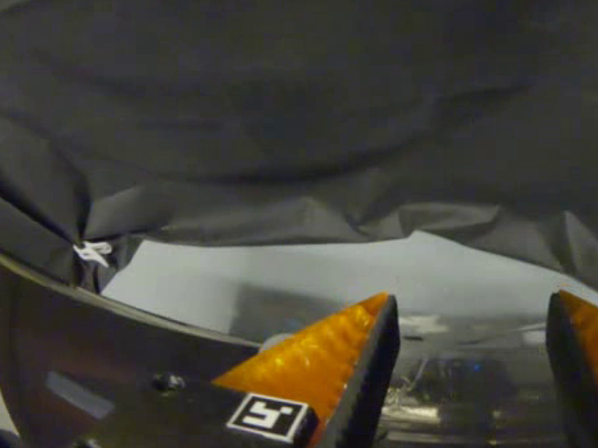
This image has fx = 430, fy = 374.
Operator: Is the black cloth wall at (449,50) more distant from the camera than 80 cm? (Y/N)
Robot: N
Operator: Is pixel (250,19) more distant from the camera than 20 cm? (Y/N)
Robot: Y
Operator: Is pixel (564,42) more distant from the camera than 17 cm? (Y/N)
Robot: Y
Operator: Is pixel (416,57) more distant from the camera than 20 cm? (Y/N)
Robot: Y
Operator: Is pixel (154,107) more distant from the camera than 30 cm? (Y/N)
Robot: Y
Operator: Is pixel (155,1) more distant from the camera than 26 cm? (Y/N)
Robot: Y
